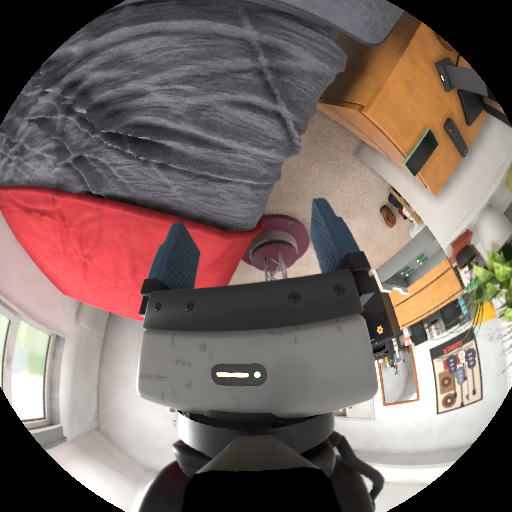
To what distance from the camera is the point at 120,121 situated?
0.614ft

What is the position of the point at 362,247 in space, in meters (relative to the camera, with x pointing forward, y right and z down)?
(1.393, 0.986, -0.079)

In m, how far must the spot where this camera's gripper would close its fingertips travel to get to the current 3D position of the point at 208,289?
0.070

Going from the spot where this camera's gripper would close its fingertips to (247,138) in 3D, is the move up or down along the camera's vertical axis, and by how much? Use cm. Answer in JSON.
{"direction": "up", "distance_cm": 19.2}

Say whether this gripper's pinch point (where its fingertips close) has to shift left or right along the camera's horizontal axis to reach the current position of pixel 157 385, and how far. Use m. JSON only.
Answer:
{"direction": "left", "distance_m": 0.033}

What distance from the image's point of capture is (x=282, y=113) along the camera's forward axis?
236 mm

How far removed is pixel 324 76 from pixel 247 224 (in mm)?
402

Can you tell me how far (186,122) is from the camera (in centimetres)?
22.5

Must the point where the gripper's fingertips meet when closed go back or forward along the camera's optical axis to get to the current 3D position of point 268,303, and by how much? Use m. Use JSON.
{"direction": "back", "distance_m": 0.067}

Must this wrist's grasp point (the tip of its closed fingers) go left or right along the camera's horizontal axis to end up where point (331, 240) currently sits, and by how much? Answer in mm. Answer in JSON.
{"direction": "right", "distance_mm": 46}

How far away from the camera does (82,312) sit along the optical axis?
1108mm

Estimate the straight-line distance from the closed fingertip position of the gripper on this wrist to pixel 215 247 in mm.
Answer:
358

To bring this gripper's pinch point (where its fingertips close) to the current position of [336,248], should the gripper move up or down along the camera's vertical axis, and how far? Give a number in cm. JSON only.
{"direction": "down", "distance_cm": 1.8}

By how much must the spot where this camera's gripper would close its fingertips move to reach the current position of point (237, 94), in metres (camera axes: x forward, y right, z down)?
(0.060, -0.024, -0.235)

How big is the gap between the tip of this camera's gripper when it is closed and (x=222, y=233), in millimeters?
306

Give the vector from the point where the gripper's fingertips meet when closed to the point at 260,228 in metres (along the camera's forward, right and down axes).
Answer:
(0.380, 0.019, -0.060)

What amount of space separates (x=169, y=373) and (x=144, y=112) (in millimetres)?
388

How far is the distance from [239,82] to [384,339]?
2206 millimetres

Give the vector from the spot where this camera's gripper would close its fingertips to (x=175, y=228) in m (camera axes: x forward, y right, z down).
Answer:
(-0.014, -0.053, 0.002)

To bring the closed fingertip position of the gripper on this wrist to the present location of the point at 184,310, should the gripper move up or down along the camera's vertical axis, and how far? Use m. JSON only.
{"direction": "down", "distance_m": 0.045}
